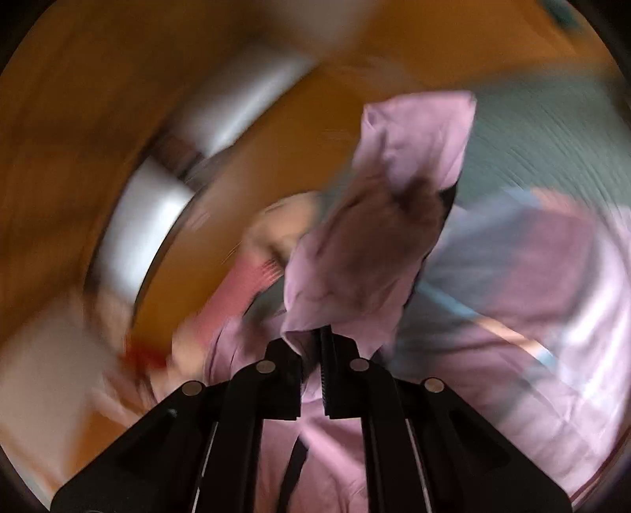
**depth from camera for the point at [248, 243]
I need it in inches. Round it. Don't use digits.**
Forty inches

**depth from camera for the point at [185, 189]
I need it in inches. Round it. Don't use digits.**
Forty-six inches

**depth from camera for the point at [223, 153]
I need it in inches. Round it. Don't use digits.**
Forty-four inches

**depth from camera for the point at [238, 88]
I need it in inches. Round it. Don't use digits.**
Forty-one inches

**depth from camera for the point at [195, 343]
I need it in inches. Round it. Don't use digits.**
Forty-one inches

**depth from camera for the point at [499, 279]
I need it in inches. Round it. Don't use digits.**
Eleven inches

